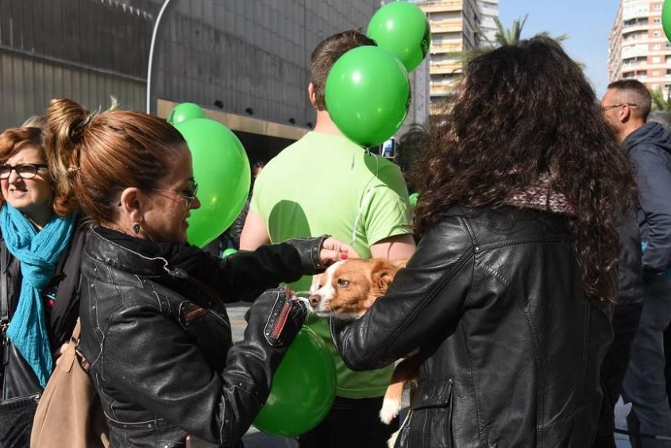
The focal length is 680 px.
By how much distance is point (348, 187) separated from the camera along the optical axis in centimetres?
252

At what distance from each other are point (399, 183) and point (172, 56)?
20.2 meters

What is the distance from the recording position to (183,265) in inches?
71.6

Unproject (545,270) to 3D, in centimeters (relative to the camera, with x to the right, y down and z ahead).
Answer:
(52, 11, 166)

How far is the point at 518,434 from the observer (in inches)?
65.3

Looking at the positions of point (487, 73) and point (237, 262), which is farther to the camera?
point (237, 262)

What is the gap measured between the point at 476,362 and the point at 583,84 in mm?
783

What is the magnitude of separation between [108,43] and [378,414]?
15.4m

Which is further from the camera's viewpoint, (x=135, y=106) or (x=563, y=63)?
(x=135, y=106)

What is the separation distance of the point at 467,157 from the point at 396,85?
3.23ft

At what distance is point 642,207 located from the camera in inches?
155

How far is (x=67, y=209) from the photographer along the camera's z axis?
2758mm

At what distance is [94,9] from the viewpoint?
50.7 ft

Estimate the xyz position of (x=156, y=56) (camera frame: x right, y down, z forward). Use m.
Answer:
(-3.50, -3.28, 13.21)

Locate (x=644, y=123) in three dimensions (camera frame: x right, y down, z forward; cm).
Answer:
(195, -63, 427)

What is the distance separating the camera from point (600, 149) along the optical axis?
1.76m

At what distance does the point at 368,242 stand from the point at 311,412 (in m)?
0.73

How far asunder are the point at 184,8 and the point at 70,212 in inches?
824

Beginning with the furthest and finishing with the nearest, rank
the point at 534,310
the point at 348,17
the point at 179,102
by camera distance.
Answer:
1. the point at 348,17
2. the point at 179,102
3. the point at 534,310

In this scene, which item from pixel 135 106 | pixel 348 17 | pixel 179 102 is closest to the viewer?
pixel 135 106

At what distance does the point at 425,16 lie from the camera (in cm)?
432

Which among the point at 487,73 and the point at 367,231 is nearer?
the point at 487,73

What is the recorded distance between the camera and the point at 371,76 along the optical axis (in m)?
2.56
